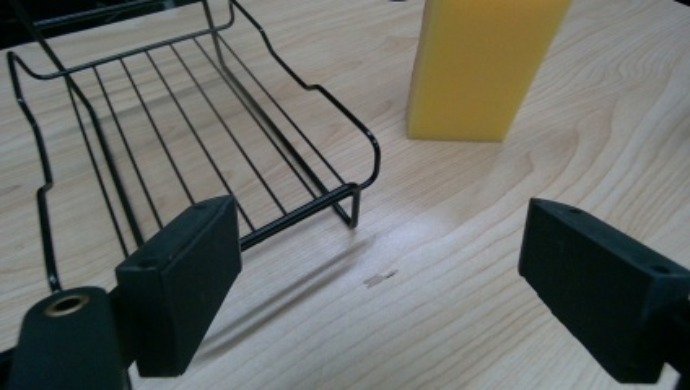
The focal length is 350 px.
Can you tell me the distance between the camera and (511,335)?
175 millimetres

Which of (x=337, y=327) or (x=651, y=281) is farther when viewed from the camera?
(x=337, y=327)

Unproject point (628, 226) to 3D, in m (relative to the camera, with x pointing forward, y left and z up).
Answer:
(0.213, -0.172, -0.019)

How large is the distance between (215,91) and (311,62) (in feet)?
0.28

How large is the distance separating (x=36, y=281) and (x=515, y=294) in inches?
10.00

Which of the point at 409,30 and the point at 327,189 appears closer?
the point at 327,189

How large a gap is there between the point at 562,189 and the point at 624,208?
0.04m

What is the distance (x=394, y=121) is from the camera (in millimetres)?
265

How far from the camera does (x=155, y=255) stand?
65 mm

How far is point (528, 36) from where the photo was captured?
0.619ft

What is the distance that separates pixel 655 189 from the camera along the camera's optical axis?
23.0cm

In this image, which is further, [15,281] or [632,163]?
[632,163]

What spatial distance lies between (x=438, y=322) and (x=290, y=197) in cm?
11.2

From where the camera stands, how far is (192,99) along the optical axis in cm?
27.4

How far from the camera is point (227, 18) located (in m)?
0.35

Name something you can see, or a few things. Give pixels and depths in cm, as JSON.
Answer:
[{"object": "sponge", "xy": [479, 65], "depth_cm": 20.4}]

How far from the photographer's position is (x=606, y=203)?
223mm

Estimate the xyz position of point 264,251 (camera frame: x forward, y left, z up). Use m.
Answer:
(0.199, 0.046, -0.031)
